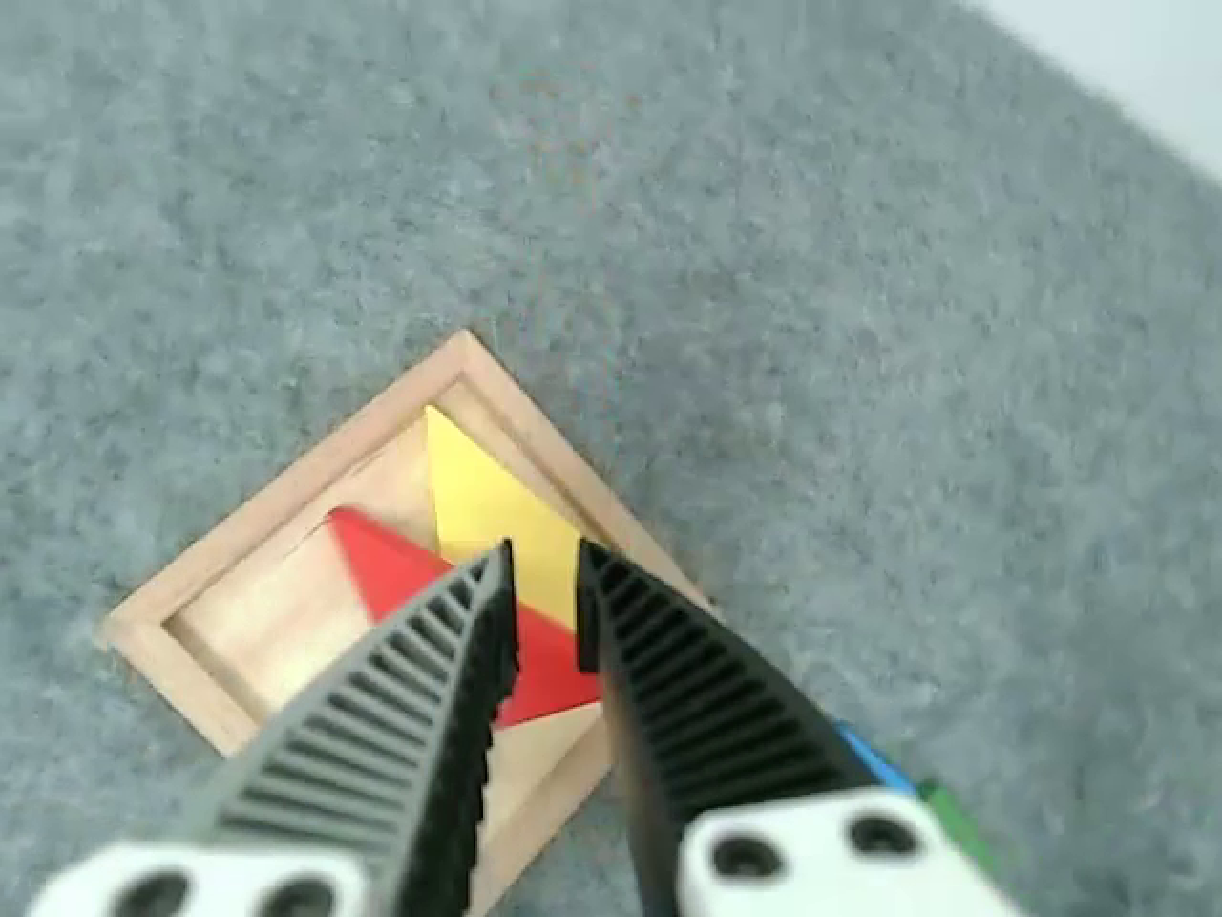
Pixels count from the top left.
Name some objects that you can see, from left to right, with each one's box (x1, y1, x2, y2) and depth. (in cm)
1. wooden puzzle tray: [101, 331, 708, 915], 21.3 cm
2. red triangle block: [327, 508, 600, 728], 22.0 cm
3. yellow parallelogram block: [426, 405, 579, 630], 23.2 cm
4. green block: [918, 781, 997, 875], 26.8 cm

